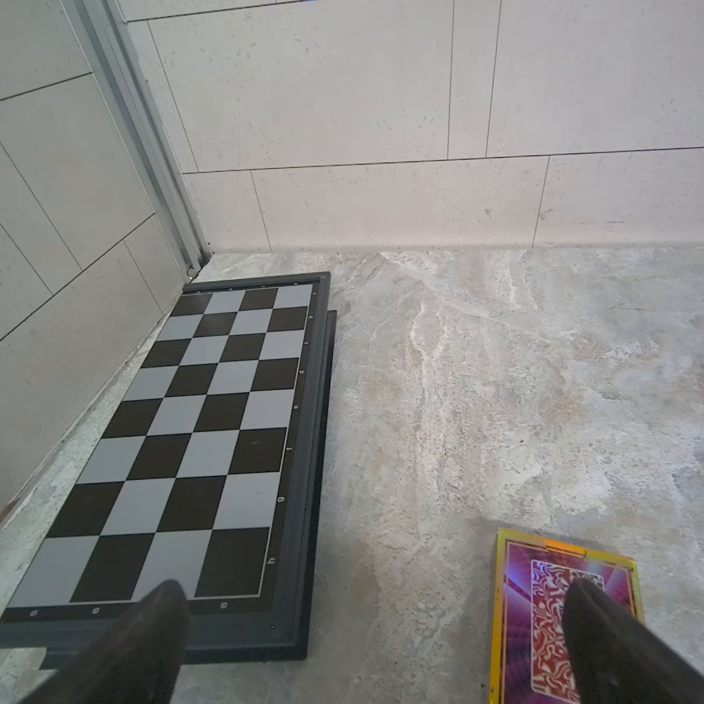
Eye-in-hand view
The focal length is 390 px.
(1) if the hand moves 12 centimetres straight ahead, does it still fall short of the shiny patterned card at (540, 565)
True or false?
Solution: false
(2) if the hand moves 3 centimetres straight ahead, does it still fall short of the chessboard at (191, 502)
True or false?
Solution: true
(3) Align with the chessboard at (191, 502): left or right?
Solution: left
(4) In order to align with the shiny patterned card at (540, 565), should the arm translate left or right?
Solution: right
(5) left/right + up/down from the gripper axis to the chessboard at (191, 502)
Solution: left: 9.2 centimetres, down: 5.5 centimetres
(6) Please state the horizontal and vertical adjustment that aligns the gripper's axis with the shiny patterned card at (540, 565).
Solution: right: 6.8 centimetres, down: 6.4 centimetres
